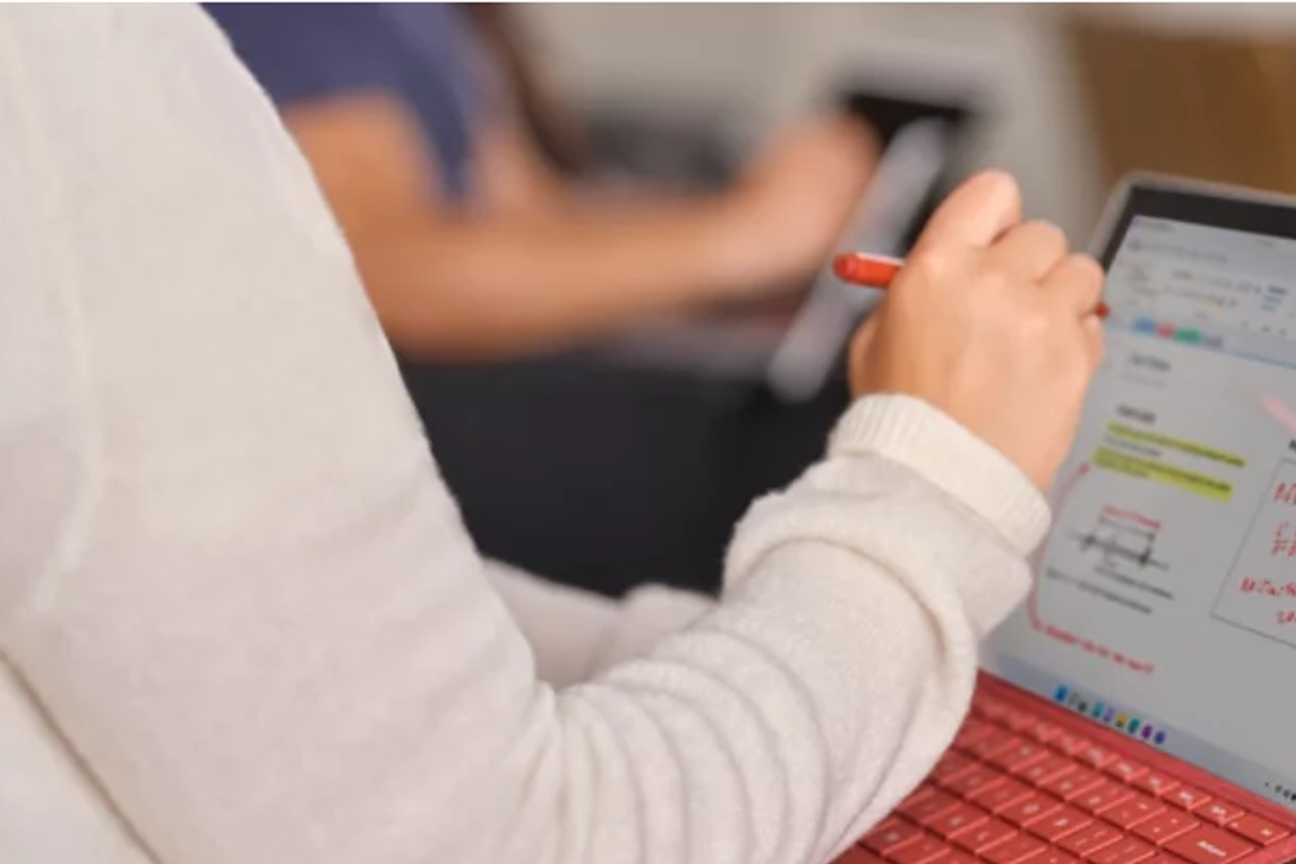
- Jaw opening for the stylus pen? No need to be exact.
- about 1 centimeter
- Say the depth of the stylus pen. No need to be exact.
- about 86 centimeters
